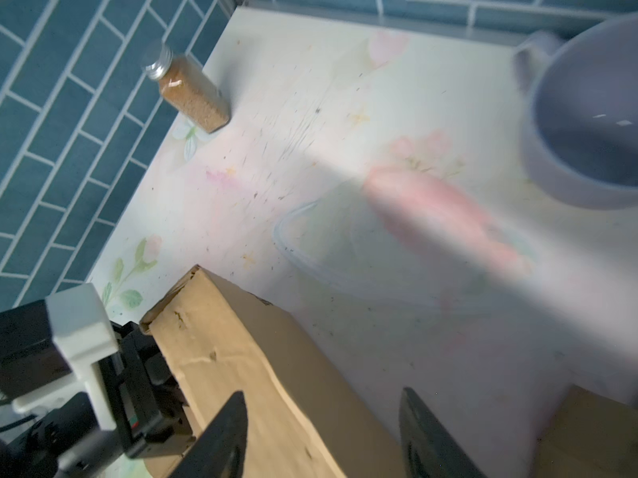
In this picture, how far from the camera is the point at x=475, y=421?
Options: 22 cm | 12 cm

22 cm

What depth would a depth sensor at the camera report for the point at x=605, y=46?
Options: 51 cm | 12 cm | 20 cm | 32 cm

20 cm

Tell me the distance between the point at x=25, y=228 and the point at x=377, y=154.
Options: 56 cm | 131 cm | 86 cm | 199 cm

56 cm

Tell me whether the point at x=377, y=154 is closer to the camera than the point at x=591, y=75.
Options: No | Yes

No

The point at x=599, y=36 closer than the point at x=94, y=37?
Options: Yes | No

Yes

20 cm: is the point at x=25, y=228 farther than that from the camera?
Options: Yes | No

Yes

